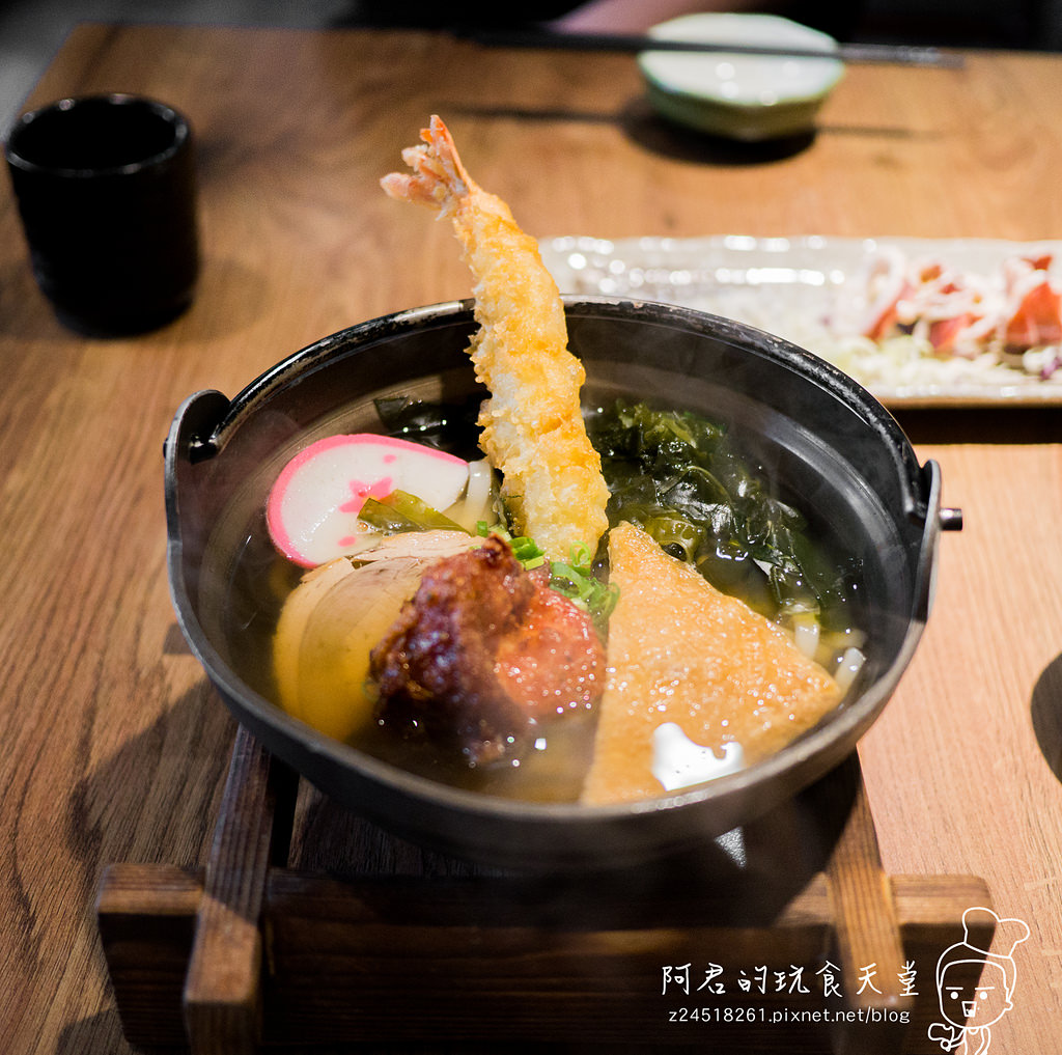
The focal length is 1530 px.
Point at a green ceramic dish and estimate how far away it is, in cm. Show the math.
Location: (741, 77)
Edges: (640, 68), (838, 81)
Size in pixels = sqrt((838 - 640)^2 + (81 - 68)^2) = 198 px
Physical size: about 9.3 cm
Distance from the camera = focal length * physical size / size in pixels = 1530 * 9.3 / 198 = 71.9 cm
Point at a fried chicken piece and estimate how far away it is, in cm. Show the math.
Location: (485, 657)
Edges: (378, 685), (591, 629)
Size in pixels = sqrt((591 - 378)^2 + (685 - 629)^2) = 220 px
Physical size: about 5.1 cm
Distance from the camera = focal length * physical size / size in pixels = 1530 * 5.1 / 220 = 35.5 cm
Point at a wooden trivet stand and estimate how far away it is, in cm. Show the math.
Location: (530, 946)
Edges: (103, 946), (988, 939)
Size in pixels = sqrt((988 - 103)^2 + (946 - 939)^2) = 885 px
Physical size: about 20.2 cm
Distance from the camera = focal length * physical size / size in pixels = 1530 * 20.2 / 885 = 34.9 cm
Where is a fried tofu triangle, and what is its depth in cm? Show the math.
Location: (693, 671)
Edges: (610, 559), (780, 748)
Size in pixels = sqrt((780 - 610)^2 + (748 - 559)^2) = 254 px
Physical size: about 6.1 cm
Distance from the camera = focal length * physical size / size in pixels = 1530 * 6.1 / 254 = 36.7 cm
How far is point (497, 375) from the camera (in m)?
0.429
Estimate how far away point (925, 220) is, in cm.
65.9
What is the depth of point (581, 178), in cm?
68.9
